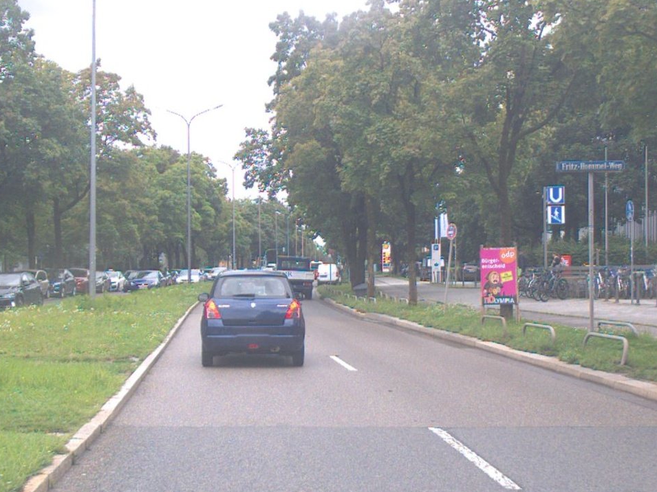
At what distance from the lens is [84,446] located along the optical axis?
29.1 feet

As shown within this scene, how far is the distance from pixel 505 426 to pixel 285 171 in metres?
45.1

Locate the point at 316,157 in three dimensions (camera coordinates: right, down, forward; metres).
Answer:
(-0.54, -3.59, 47.47)

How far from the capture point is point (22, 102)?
2315 inches

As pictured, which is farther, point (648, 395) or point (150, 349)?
point (150, 349)

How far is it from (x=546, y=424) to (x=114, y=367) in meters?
6.94

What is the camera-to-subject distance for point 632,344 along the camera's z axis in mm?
19375

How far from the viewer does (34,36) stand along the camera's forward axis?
62.6m

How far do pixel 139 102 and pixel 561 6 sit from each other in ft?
216

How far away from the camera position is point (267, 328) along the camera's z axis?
16.9m

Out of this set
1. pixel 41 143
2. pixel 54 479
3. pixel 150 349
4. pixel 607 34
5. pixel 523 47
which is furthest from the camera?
pixel 41 143

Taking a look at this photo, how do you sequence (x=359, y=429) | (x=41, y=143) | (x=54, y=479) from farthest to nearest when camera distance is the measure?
1. (x=41, y=143)
2. (x=359, y=429)
3. (x=54, y=479)

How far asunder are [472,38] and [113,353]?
1336 centimetres

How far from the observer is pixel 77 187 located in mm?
76563

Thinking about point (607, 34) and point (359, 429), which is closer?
point (359, 429)

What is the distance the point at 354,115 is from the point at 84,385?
74.2ft

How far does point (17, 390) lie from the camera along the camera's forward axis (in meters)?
12.2

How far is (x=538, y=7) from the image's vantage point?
1522cm

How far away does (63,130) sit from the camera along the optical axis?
6287 cm

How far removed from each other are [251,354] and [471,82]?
9.12 metres

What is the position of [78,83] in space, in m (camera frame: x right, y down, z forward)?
(-16.27, -10.06, 71.90)

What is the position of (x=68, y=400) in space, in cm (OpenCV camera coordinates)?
(-277, 158, 1175)

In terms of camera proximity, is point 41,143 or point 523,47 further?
point 41,143
